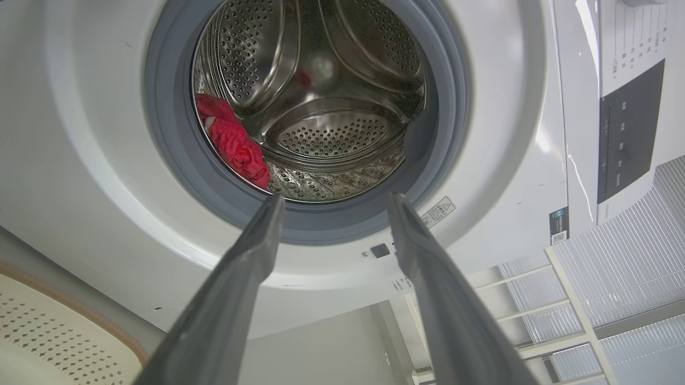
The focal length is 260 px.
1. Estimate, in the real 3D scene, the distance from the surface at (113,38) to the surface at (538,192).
Roughly 0.482 meters.
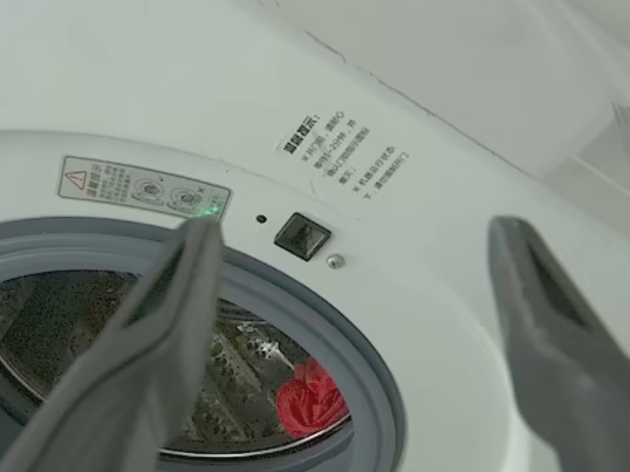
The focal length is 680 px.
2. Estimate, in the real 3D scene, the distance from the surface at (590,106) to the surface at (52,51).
Roughly 0.337 meters.
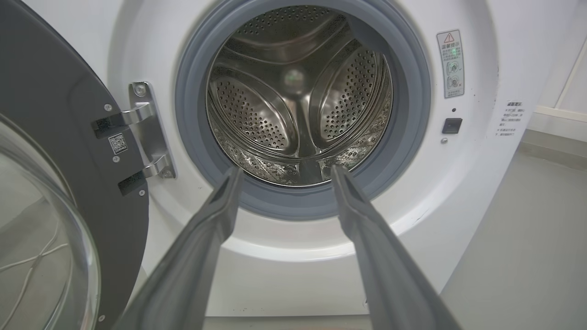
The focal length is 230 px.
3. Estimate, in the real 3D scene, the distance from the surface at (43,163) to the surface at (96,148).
Roughly 0.046 meters.
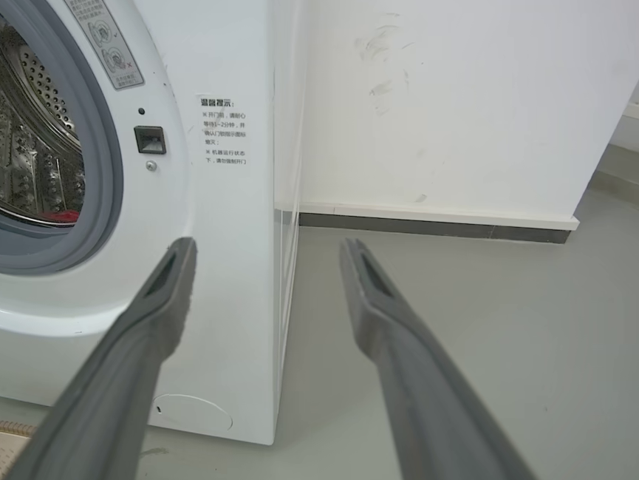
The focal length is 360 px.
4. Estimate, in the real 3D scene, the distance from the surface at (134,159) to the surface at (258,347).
Roughly 0.228 meters.
